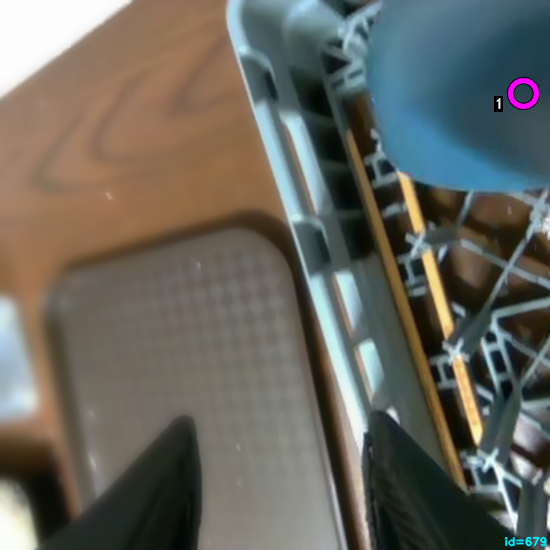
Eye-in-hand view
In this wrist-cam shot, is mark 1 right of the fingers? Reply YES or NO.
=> YES
